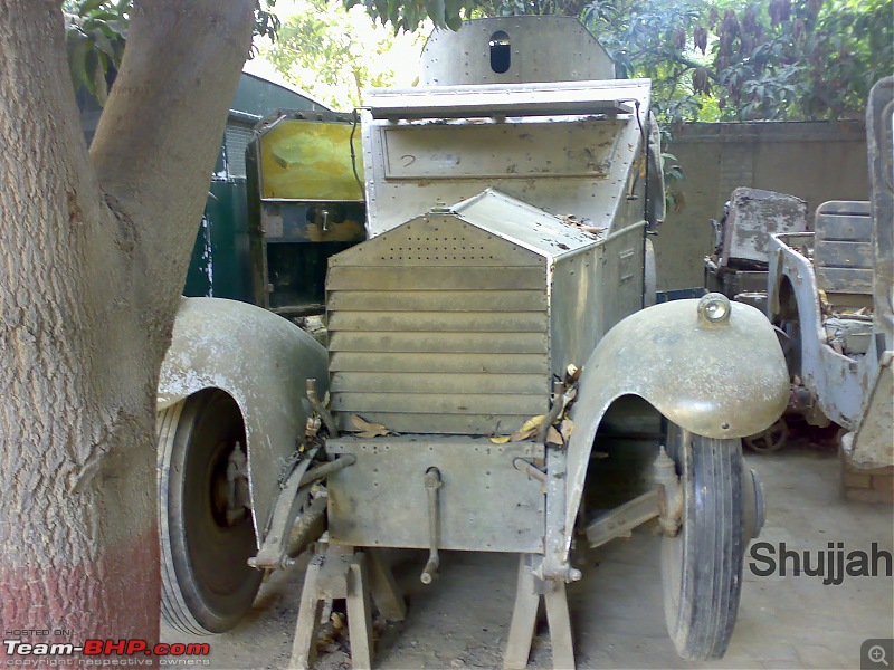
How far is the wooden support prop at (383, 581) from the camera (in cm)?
364.6
